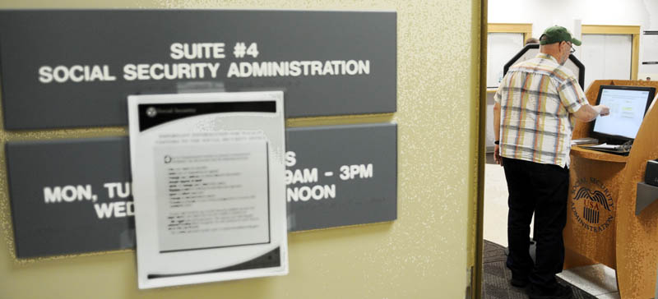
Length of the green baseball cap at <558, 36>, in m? roughly 0.259 meters
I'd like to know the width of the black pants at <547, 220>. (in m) roughly 0.391 meters
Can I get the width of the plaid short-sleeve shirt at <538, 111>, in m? roughly 0.596 meters
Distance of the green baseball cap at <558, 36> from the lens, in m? roughly 4.694 meters
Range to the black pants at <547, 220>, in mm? roughly 4745 millimeters
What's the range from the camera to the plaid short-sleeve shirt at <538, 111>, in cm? roughly 460.3 centimeters
